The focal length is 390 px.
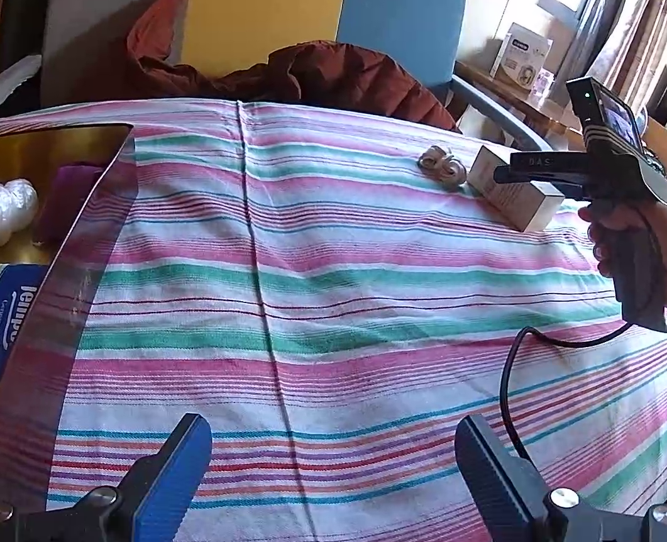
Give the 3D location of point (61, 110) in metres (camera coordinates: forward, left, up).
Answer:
(0.360, 0.331, 0.209)

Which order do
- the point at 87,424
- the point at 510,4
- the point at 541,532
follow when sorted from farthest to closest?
the point at 510,4 > the point at 87,424 > the point at 541,532

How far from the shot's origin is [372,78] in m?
0.618

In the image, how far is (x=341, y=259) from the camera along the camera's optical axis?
0.822 feet

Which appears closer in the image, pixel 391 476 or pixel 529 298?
pixel 391 476

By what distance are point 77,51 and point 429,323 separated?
3.318 feet

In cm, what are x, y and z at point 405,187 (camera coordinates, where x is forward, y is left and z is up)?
(35.9, -6.8, 8.1)

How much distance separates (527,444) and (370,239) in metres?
0.170

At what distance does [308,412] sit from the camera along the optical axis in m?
0.167

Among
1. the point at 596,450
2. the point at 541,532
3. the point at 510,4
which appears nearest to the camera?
the point at 541,532

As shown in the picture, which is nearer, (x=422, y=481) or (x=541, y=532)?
(x=541, y=532)

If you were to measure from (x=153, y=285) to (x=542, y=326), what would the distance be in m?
0.265

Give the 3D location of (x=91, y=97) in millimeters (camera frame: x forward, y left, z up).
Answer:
(596, 469, 354)

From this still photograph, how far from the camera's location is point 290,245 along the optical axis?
10.13 inches

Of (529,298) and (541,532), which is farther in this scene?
(529,298)

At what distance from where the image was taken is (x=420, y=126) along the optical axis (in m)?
0.525

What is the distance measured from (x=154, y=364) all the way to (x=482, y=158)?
38.1cm

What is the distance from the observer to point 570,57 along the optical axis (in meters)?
1.343

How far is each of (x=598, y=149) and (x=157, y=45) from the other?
80.1cm

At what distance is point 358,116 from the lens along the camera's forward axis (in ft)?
1.602

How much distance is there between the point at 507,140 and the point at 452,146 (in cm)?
139.2

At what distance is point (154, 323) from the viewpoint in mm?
182

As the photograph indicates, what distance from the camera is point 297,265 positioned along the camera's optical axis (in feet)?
0.798
